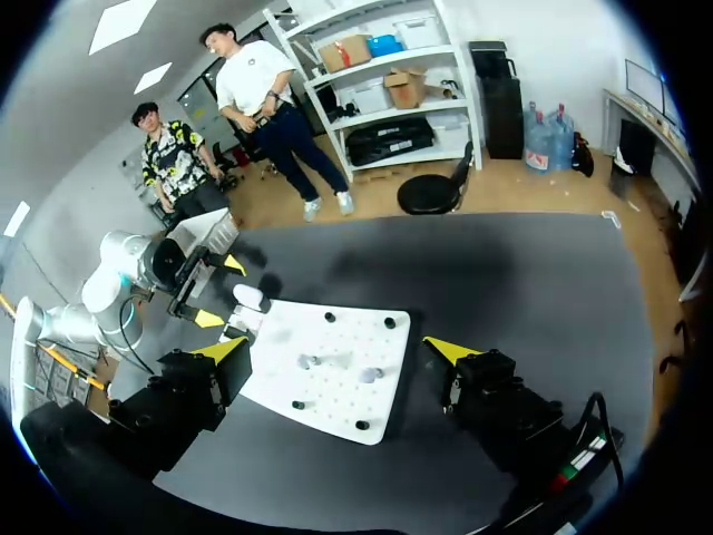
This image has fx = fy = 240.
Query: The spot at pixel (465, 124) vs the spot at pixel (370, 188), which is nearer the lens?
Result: the spot at pixel (465, 124)
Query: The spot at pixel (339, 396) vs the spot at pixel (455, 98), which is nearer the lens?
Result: the spot at pixel (339, 396)
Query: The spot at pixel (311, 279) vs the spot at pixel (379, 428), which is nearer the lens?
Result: the spot at pixel (379, 428)
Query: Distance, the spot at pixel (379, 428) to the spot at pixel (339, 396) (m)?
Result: 0.06m
